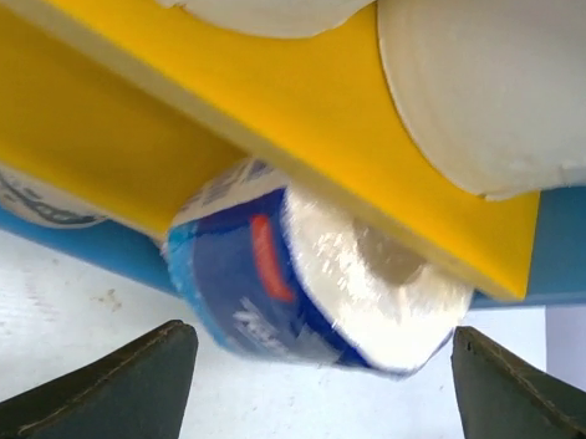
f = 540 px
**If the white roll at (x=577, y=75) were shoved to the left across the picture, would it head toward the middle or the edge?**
the middle

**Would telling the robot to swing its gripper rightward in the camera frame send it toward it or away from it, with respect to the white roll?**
toward it

